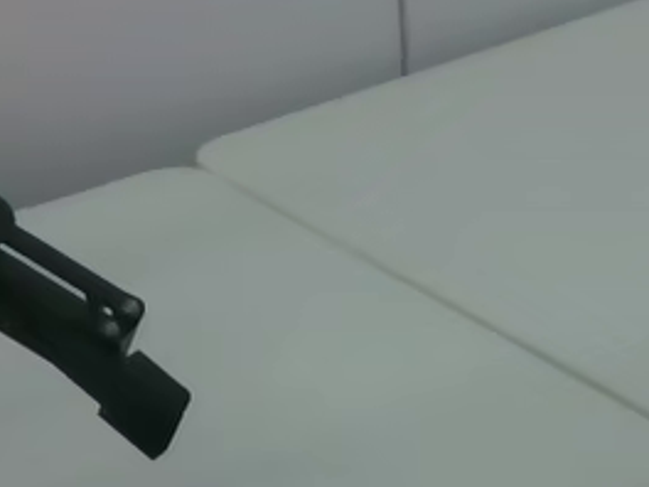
For the spot at (451, 178) and the spot at (515, 411), which is farther from the camera?

spot at (451, 178)

Give me the range from the camera to the spot at (419, 180). Give it in millimeters. No need to be exact. Digits only.

814

Which is closer: the spot at (328, 313), the spot at (524, 146)?

spot at (328, 313)

What depth would a depth sensor at the camera report for the spot at (114, 141)? Give it in millimeters. No need to be exact. Digits only.

928

In this picture, how far from the camera is the spot at (310, 402)? Give it in millimeters. No need to be exact. Digits only.

613

